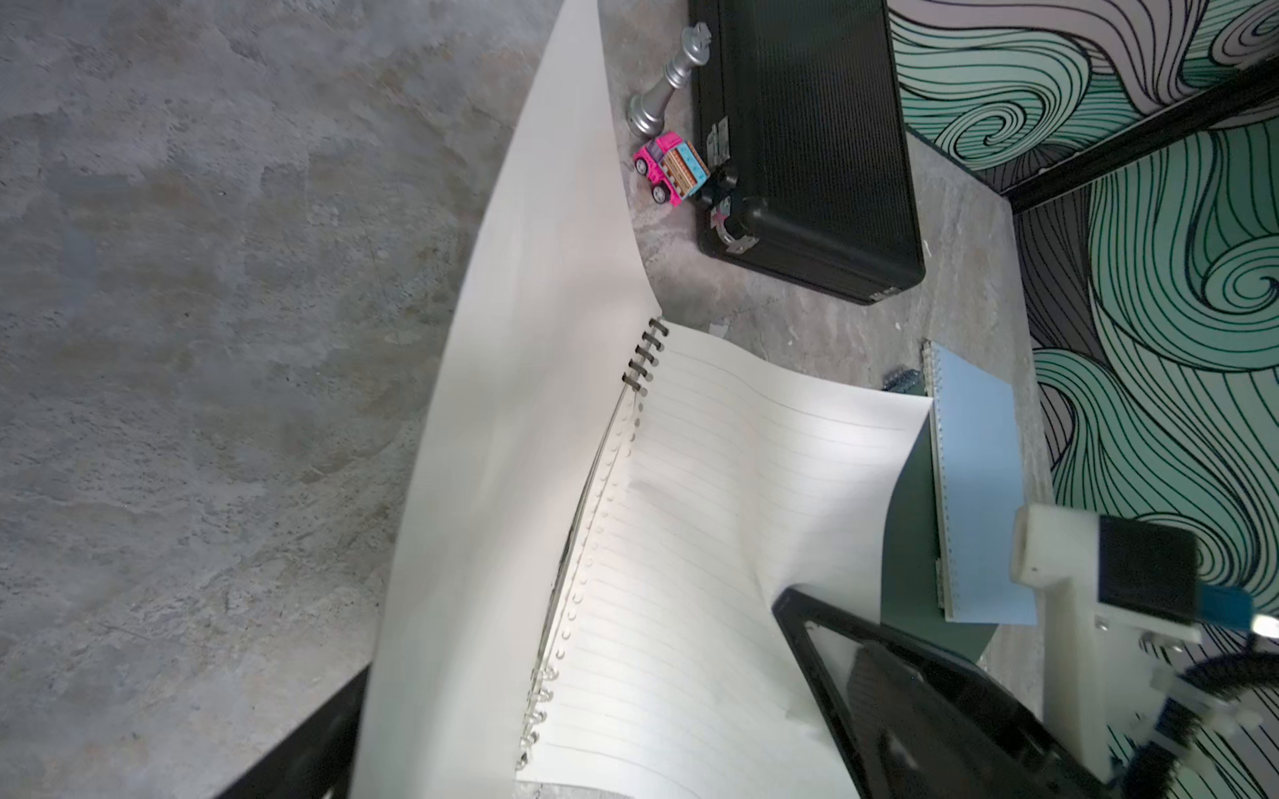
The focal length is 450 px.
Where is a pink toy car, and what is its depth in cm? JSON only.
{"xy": [668, 162], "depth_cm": 31.5}
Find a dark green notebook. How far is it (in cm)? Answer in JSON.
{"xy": [912, 547], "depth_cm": 41.7}
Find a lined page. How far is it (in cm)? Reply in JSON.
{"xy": [650, 697], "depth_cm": 24.8}
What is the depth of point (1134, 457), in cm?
57.6
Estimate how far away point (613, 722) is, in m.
0.24
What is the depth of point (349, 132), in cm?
24.6
